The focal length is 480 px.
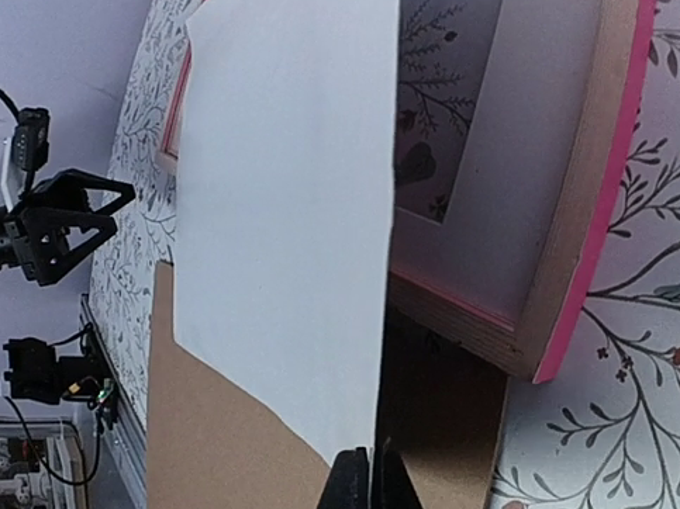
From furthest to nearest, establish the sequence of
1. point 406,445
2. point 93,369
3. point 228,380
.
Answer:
1. point 93,369
2. point 228,380
3. point 406,445

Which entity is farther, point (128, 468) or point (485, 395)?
point (128, 468)

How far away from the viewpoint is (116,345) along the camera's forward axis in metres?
0.605

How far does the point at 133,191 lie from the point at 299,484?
32.7 centimetres

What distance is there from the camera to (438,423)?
7.76 inches

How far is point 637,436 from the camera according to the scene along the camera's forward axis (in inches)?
5.30

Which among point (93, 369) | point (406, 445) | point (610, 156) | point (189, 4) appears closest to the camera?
point (610, 156)

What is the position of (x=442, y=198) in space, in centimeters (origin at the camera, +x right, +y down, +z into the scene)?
(4.5, -2.4, 20.7)

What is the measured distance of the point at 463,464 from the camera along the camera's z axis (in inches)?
7.30

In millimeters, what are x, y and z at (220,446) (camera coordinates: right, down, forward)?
(-94, 150, 348)

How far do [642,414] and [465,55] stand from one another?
16.8 centimetres

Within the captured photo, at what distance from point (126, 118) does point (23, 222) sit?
0.375 m

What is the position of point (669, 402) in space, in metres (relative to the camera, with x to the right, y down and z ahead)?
(0.108, 0.051, 0.128)

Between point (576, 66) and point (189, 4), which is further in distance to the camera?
point (189, 4)

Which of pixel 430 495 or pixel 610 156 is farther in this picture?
pixel 430 495

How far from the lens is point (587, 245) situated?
0.470 ft

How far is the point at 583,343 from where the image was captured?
0.507 ft

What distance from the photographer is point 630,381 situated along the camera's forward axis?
5.50 inches

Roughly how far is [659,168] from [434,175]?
0.101m

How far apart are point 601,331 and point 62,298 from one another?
2.943ft

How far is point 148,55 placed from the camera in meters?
0.621

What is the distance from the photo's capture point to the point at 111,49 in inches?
28.10

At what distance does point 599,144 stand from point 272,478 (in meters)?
0.271
